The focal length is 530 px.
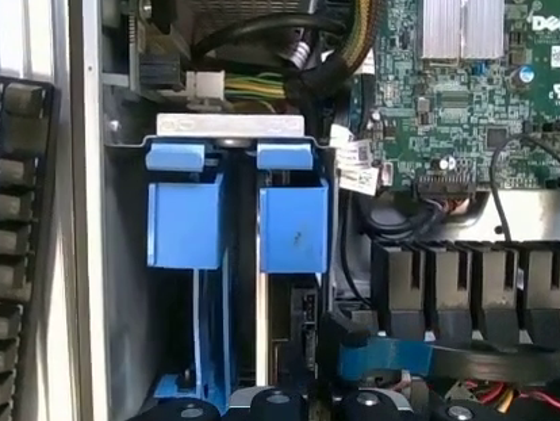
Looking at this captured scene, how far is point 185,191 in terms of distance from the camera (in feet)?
0.529

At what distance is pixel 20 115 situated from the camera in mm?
286

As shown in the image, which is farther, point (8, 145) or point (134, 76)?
point (8, 145)

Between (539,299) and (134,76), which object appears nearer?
(134,76)

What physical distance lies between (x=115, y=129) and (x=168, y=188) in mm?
24

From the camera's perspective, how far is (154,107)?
0.188 meters

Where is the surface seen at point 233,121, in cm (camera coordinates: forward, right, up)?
(16.0, -1.4, 2.7)

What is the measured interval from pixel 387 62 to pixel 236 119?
162 millimetres

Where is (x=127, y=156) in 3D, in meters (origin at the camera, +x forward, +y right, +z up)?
(0.161, -0.047, 0.017)

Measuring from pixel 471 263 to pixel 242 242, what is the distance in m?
0.101

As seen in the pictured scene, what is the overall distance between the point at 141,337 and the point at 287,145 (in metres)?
0.105

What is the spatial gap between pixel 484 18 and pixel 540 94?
0.055 m

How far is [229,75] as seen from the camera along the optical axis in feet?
0.718

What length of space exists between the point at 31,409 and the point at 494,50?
342 mm

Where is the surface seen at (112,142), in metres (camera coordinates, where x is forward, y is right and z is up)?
(0.154, -0.049, 0.020)

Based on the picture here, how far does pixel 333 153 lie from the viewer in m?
0.161

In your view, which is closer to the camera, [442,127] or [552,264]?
[552,264]

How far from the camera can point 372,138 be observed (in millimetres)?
299

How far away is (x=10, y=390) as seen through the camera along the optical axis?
0.303 metres

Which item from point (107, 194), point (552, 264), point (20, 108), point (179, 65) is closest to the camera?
point (107, 194)

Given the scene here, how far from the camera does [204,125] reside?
160 mm

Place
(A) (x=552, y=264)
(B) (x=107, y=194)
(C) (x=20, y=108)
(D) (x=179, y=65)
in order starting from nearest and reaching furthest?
1. (B) (x=107, y=194)
2. (D) (x=179, y=65)
3. (A) (x=552, y=264)
4. (C) (x=20, y=108)

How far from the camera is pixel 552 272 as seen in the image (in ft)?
0.770
